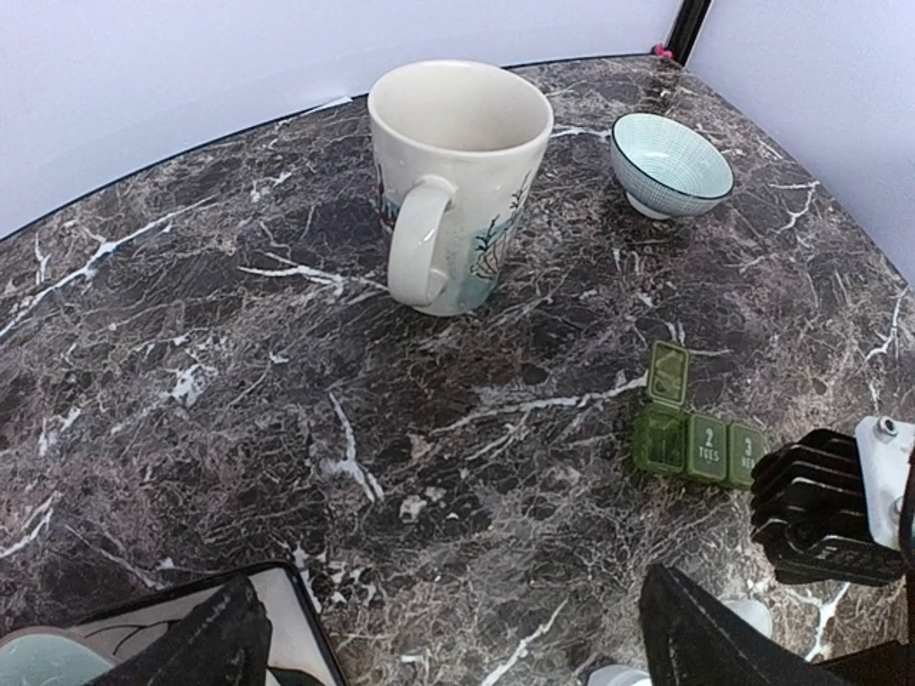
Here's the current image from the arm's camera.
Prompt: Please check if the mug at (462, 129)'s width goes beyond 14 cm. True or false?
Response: False.

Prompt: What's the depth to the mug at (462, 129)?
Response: 0.269 m.

